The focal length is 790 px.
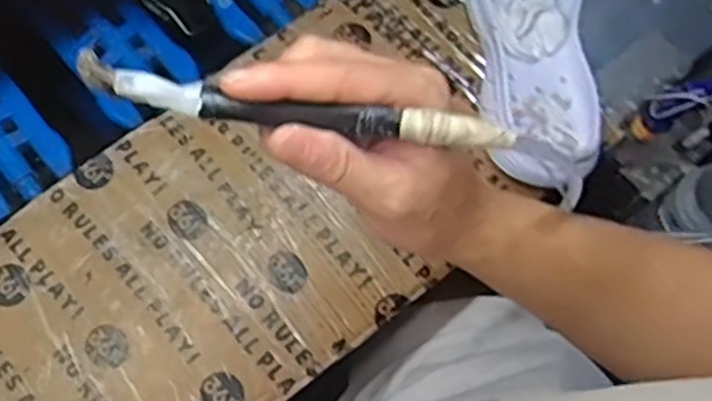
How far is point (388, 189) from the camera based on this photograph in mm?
340

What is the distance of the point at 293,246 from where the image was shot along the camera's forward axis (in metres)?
0.624

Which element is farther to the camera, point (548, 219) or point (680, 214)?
point (680, 214)

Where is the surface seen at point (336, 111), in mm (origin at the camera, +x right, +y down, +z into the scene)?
(-9, -37, 330)

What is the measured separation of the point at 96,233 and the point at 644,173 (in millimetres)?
506

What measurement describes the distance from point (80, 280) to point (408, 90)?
354mm

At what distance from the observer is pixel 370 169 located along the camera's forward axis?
1.101 ft

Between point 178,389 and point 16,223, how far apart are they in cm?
18.5

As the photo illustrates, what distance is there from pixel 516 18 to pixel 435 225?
38.3 centimetres

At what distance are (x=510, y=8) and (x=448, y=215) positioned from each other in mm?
384

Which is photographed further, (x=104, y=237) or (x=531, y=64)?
(x=531, y=64)

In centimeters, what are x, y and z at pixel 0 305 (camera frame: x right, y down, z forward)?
(-27.1, 8.0, 56.4)

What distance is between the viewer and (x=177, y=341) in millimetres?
580

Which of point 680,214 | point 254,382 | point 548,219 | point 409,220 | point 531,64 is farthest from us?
point 680,214

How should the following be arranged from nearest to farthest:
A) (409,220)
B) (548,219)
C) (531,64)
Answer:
(409,220), (548,219), (531,64)

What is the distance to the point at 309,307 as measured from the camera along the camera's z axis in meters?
0.610

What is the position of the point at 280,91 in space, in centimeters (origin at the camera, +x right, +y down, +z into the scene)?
(-3.1, -4.4, 31.8)

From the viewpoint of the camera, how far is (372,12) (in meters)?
0.719

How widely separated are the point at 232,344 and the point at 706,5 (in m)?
0.550

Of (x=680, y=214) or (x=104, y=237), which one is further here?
(x=680, y=214)

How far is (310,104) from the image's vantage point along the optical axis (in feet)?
1.071

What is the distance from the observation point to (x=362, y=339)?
61.3 centimetres

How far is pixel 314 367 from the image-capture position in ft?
1.959
